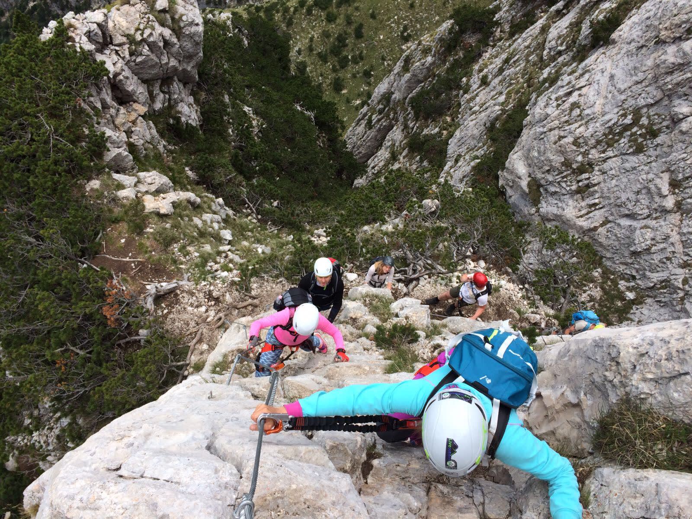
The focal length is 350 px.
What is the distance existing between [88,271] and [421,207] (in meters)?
9.42

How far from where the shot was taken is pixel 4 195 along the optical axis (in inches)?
367

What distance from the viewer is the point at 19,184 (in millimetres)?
9602

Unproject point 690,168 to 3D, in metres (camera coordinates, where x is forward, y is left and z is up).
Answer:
(10.10, -9.97, 2.65)

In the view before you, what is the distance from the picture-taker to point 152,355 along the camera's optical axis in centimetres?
750

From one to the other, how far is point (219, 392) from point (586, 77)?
53.7 ft

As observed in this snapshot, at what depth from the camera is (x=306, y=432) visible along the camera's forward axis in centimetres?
294

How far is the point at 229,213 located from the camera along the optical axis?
1421 cm

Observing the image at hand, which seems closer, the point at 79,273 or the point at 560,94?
the point at 79,273

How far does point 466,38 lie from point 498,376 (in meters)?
30.8

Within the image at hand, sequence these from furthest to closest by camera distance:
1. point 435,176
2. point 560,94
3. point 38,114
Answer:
point 435,176 → point 560,94 → point 38,114

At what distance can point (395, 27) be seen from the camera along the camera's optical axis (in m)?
44.3

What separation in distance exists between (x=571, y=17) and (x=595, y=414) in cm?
2098

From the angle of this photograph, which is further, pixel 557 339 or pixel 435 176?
pixel 435 176

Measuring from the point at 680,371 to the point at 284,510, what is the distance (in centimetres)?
276

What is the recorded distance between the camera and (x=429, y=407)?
7.32ft

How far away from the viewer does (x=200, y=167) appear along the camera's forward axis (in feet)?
48.7

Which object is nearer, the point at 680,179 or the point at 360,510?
the point at 360,510

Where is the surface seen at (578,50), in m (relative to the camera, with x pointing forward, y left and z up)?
(14.96, -9.96, 8.96)

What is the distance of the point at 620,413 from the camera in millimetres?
2508

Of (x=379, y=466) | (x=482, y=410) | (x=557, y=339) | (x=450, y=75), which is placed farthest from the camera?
(x=450, y=75)

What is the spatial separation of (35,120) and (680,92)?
62.5ft

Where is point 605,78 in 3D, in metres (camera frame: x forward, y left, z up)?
(12.54, -9.32, 6.50)
